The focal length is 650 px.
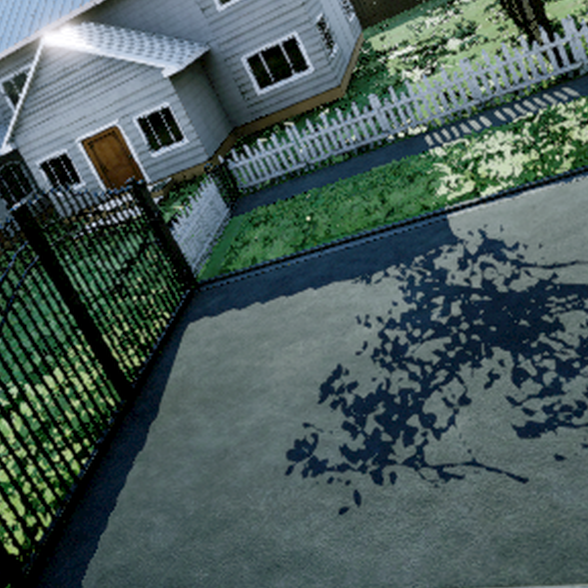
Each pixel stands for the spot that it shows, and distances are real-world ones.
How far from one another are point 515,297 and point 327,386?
2.53m

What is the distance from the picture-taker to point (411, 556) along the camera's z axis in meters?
6.24

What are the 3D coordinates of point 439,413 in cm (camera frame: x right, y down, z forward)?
(143, 115, 751)

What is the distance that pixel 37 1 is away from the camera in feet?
69.5

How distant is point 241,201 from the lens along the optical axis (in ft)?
53.1

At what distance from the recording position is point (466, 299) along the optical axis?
9059mm

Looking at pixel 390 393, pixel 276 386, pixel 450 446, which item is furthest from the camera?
pixel 276 386

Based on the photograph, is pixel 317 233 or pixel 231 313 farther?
pixel 317 233

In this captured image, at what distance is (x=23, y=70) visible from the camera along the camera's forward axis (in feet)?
70.8

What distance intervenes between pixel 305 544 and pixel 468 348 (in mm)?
2954

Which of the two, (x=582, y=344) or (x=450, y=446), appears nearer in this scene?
(x=450, y=446)

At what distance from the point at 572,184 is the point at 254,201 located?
7307 millimetres

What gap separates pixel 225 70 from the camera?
20.6 meters

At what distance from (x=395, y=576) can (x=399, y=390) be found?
230 centimetres

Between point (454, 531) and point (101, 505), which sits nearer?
point (454, 531)

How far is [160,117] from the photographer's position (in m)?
18.7

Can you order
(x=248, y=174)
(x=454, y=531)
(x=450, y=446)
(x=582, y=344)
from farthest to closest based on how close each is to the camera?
(x=248, y=174), (x=582, y=344), (x=450, y=446), (x=454, y=531)

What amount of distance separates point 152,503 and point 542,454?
13.8ft

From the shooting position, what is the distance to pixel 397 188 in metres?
12.8

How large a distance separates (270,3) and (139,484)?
15.7 meters

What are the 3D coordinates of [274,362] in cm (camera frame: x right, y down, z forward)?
(-34, 89, 956)

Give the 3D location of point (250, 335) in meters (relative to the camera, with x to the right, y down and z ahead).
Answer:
(-0.75, 0.59, 10.49)

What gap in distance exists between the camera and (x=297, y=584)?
6.42 metres
